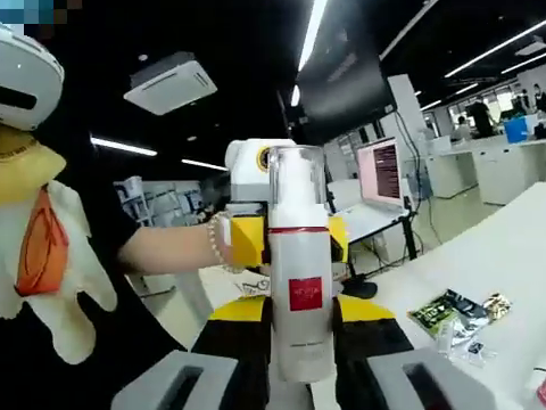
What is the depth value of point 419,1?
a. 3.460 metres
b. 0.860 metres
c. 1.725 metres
c
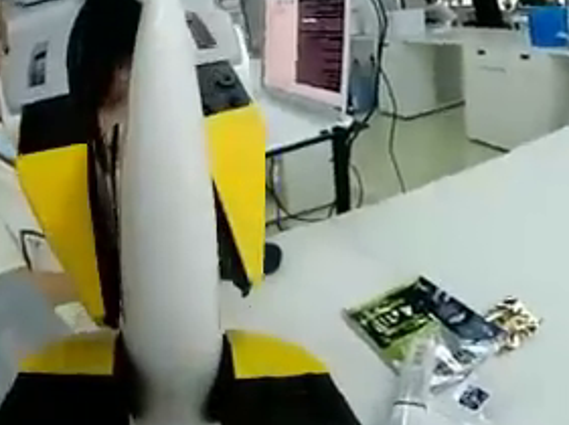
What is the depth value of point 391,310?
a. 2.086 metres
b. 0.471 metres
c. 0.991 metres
b
